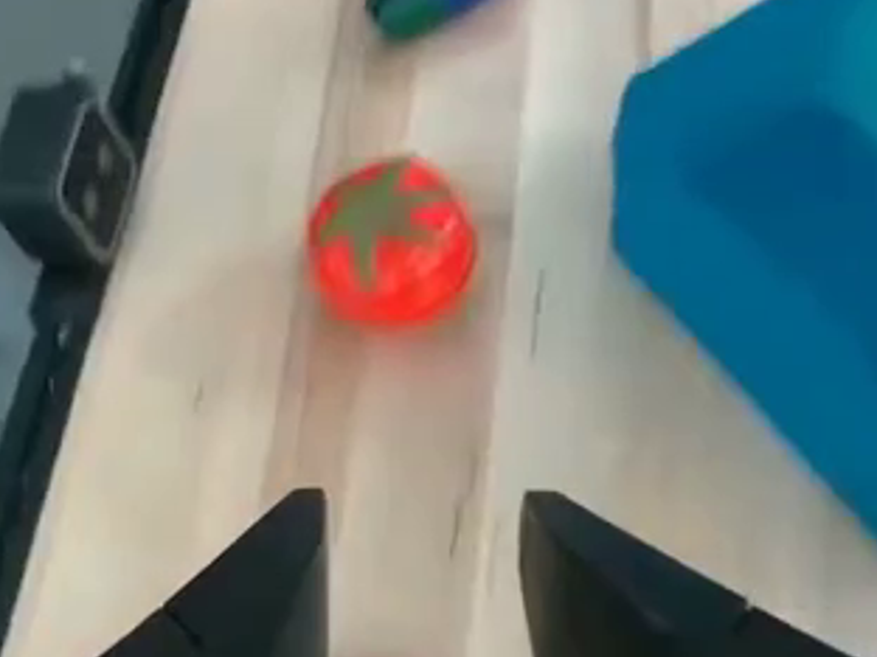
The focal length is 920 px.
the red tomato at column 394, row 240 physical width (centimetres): 5.1
